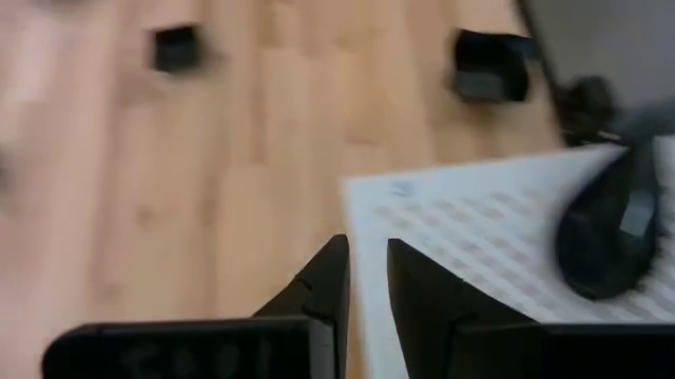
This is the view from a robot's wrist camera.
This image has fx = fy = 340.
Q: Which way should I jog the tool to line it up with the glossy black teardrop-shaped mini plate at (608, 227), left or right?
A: right
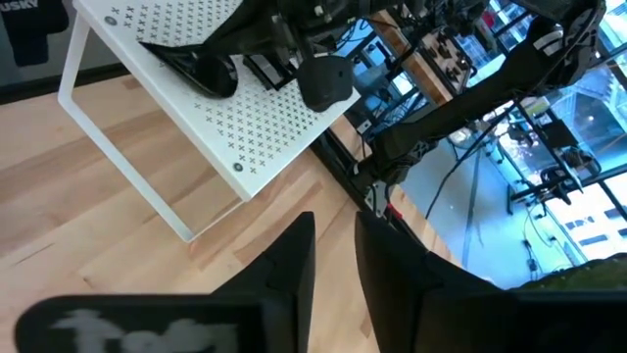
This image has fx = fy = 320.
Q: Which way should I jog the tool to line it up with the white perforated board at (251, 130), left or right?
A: left
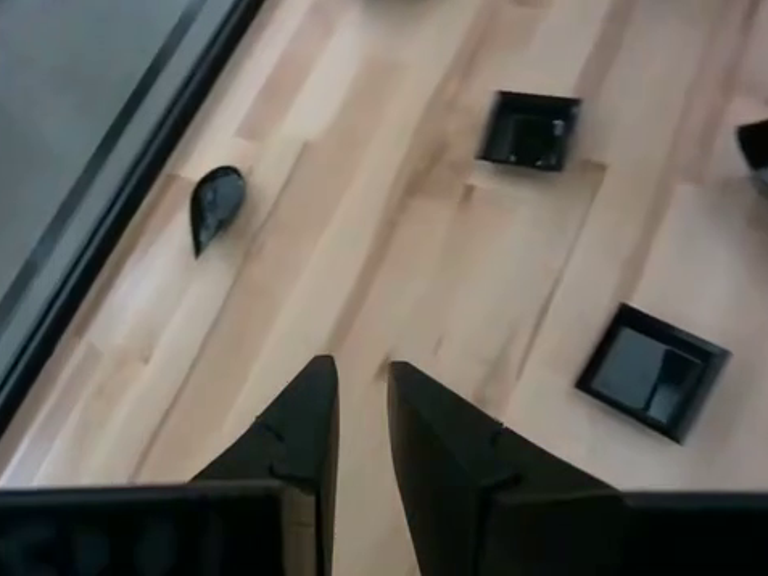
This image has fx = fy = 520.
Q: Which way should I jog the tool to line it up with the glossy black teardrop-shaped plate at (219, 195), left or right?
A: left
